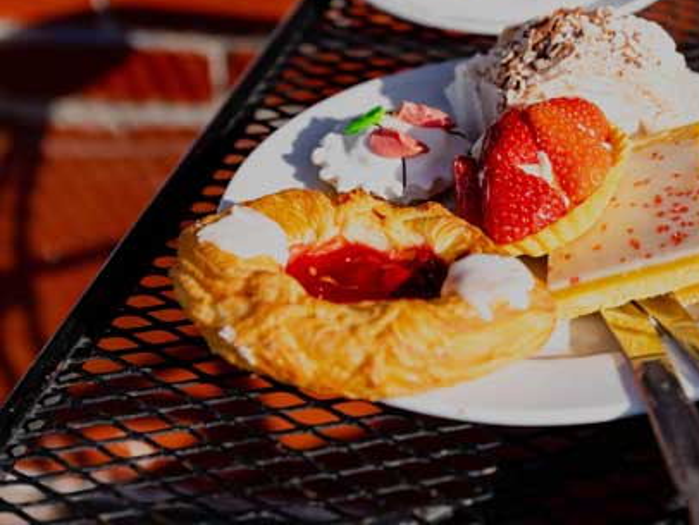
(1) Estimate how far the croissant-like pastry near x=355, y=327 lies from the white plate near x=601, y=367 in the physical scene.
Solution: Around 8.7 cm.
(2) How long is the croissant-like pastry near x=355, y=327 in actual size?
Solution: Maybe 13.0 cm.
(3) How far off is the white plate near x=601, y=367 from whoever took this picture?
Solution: Approximately 60.1 cm.
